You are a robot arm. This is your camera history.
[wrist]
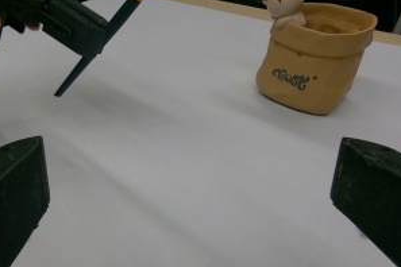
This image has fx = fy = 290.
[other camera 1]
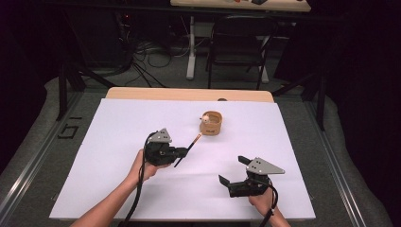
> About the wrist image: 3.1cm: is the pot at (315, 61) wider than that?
yes
